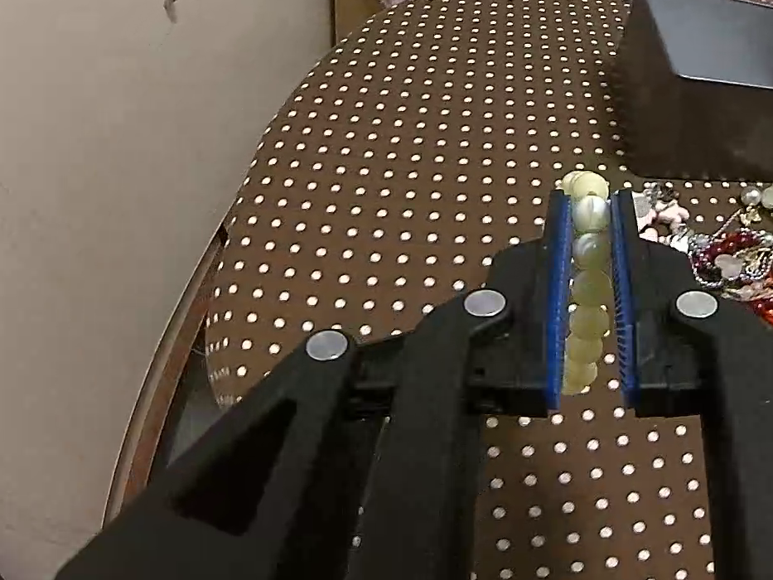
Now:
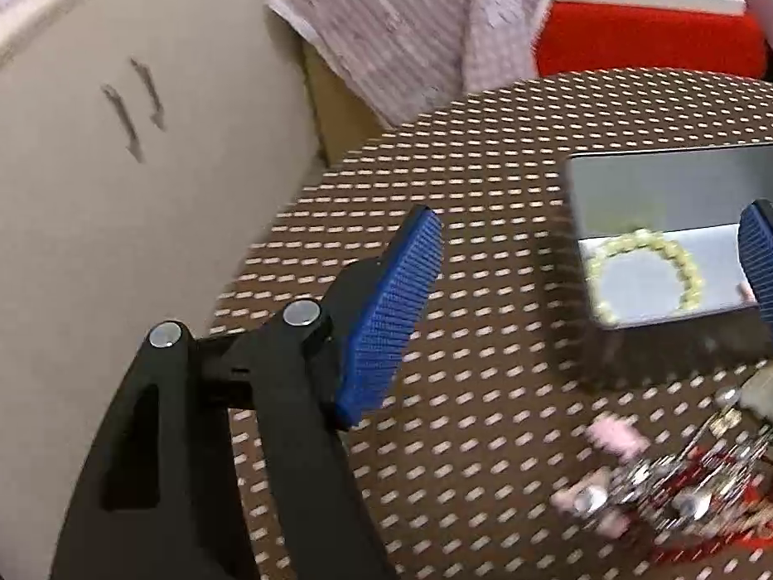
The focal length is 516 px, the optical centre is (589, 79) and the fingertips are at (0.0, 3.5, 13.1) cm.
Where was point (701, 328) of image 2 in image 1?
[733, 131]
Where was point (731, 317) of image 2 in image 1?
[768, 103]
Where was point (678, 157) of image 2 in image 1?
[722, 7]
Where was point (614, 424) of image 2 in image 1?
[662, 200]
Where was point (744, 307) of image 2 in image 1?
out of view
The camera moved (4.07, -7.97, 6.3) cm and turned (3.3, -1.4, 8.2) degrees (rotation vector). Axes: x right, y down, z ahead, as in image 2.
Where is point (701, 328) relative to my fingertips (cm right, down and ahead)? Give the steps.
Match in image 1: (733, 131)
Lens distortion: too large to triangulate
Estimated depth ≈ 17.6 cm
Right of the camera ≈ 4.2 cm
Down from the camera ≈ 9.4 cm
Offset = (right, down, depth) − fingertips = (4.2, 9.4, 17.6) − (0.0, 3.5, 13.1) = (4.2, 5.9, 4.5) cm
Between the fingers? no
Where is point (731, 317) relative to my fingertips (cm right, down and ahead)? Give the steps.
Match in image 1: (768, 103)
Lens distortion: too large to triangulate
Estimated depth ≈ 17.5 cm
Right of the camera ≈ 5.4 cm
Down from the camera ≈ 9.0 cm
Offset = (right, down, depth) − fingertips = (5.4, 9.0, 17.5) − (0.0, 3.5, 13.1) = (5.4, 5.5, 4.4) cm
Between the fingers? no
